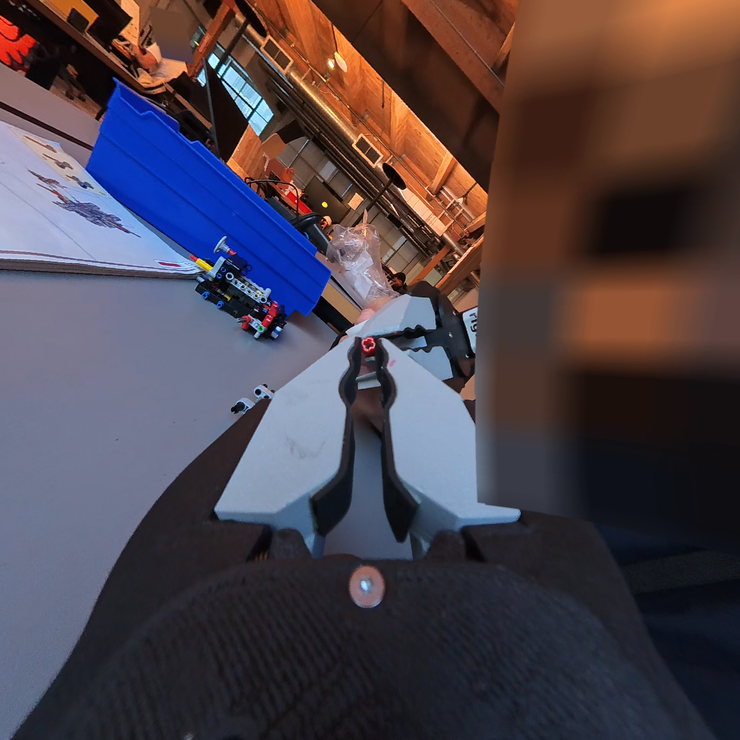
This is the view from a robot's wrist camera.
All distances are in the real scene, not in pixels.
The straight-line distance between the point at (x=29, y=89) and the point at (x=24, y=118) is 16.5 centimeters.
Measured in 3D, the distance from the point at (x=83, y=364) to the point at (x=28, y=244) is 9.7 centimeters.
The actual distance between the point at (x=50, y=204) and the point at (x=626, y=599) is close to 38.8 centimeters.
